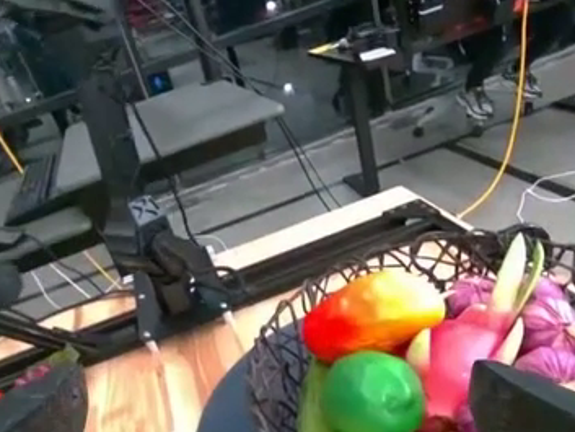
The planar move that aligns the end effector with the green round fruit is 78mm to the right and 130mm down.
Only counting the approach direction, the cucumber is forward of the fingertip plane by 227mm.
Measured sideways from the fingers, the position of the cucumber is 47mm to the right.
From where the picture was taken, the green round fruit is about 342mm away.
